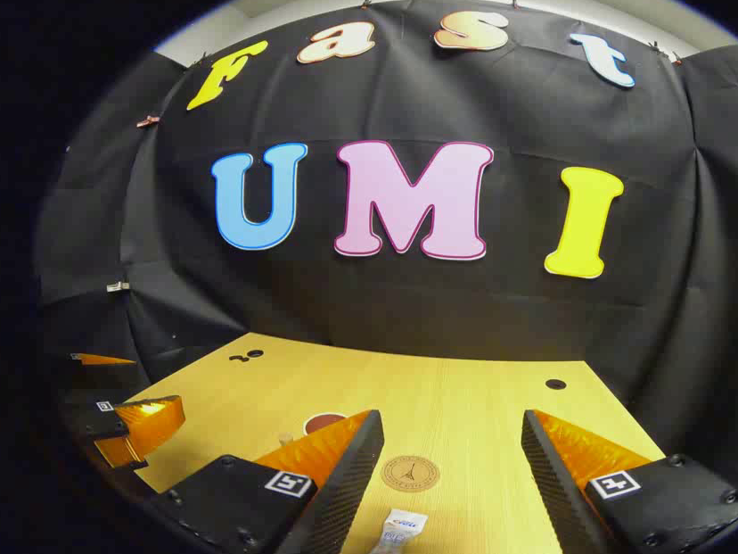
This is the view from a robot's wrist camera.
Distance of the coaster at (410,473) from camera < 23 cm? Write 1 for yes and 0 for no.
0
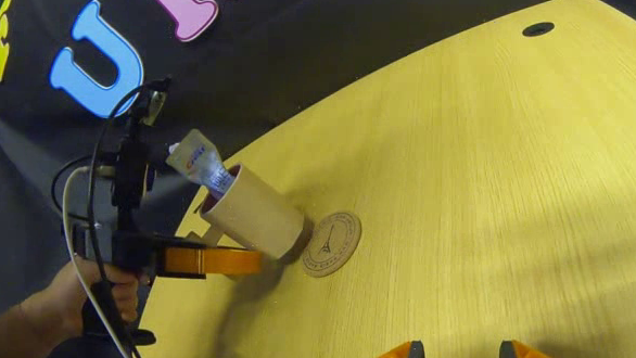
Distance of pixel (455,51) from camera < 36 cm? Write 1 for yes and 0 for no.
0
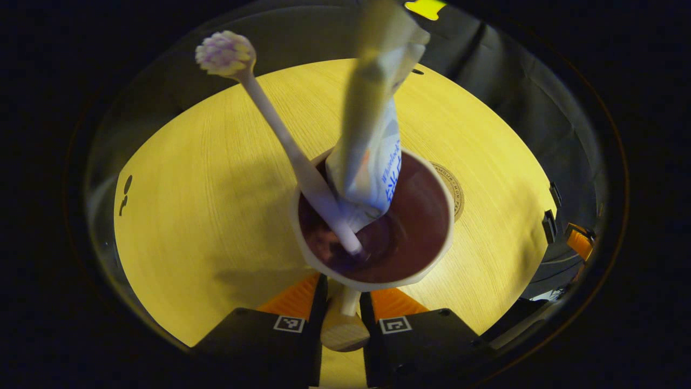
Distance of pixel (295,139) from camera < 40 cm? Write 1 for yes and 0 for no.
1
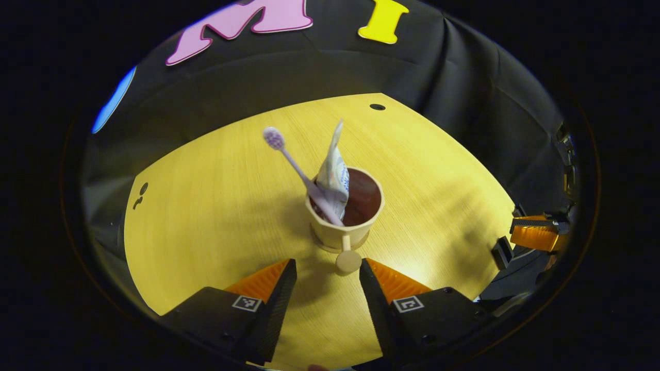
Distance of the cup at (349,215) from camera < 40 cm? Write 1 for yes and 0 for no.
1
